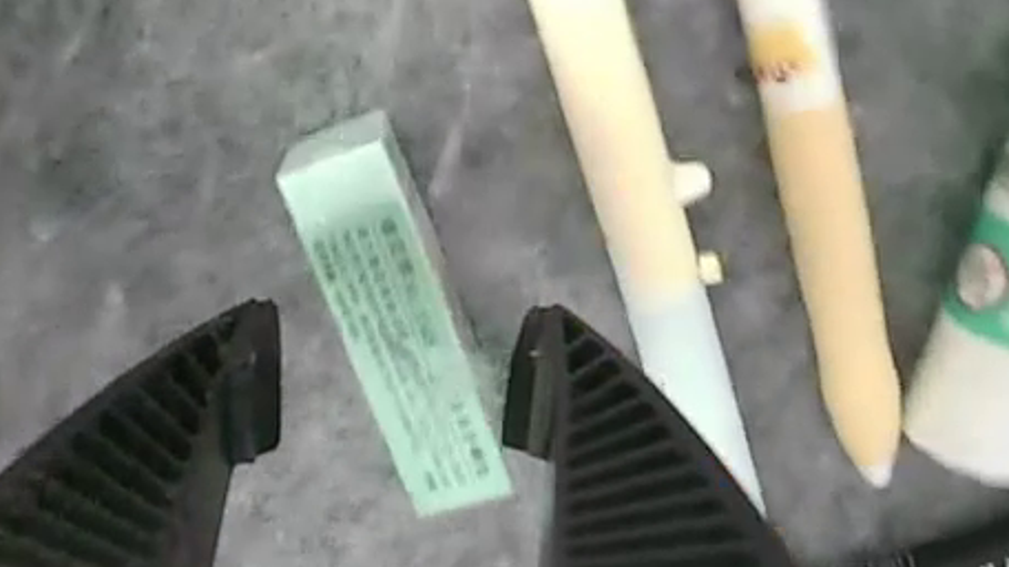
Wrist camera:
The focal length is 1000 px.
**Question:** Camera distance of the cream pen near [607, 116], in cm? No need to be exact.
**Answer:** 14 cm

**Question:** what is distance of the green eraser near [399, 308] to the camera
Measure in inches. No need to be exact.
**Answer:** 6 in

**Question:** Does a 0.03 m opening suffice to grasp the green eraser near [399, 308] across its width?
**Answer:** Yes

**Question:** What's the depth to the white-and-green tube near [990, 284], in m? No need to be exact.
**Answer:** 0.15 m

